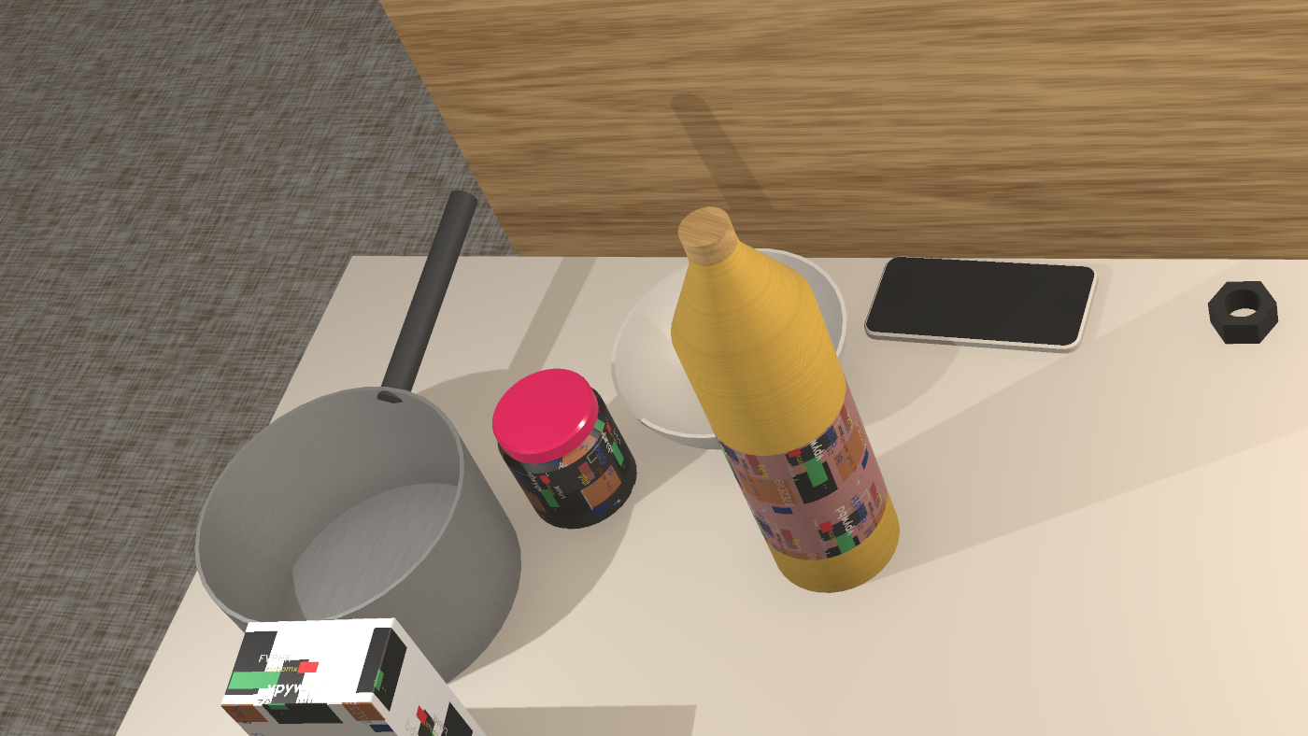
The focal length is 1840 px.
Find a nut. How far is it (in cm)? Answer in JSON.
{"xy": [1243, 300], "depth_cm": 125.5}
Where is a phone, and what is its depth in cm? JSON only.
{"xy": [983, 304], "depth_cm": 132.6}
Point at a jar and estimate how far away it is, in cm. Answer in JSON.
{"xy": [563, 448], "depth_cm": 125.5}
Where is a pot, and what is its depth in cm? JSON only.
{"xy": [368, 505], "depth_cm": 139.5}
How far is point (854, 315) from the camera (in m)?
1.369
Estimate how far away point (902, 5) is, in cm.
147.4
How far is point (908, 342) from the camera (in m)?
1.336
